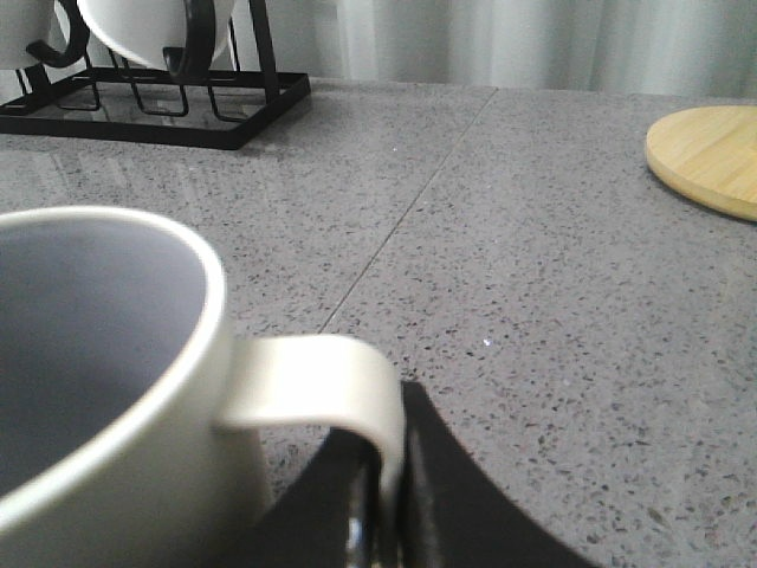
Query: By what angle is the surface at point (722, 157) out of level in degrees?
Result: 2
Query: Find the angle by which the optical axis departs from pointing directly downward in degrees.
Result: 55
